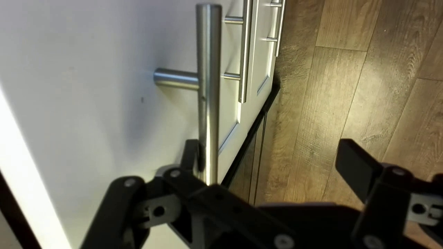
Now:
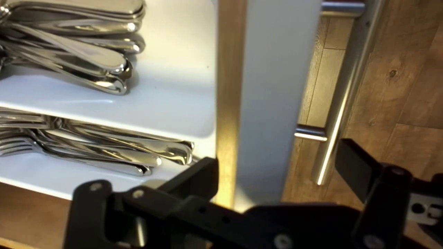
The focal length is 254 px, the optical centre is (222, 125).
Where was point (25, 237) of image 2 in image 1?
out of view
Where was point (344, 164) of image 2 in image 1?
on the gripper
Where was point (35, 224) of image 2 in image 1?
out of view
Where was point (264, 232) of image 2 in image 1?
on the gripper
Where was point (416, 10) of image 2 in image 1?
out of view
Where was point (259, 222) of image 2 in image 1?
on the gripper
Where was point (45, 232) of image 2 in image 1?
out of view
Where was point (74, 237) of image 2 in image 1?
on the gripper
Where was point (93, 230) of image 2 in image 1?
on the gripper
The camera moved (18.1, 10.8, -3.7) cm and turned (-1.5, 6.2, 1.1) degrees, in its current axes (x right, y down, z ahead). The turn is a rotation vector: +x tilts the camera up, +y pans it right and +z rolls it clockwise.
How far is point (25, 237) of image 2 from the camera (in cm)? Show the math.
In image 1: out of view, so can't triangulate
Depth ≈ 24.4 cm
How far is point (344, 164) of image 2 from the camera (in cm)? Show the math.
In image 1: it moves with the camera, so can't triangulate
Depth ≈ 15.1 cm
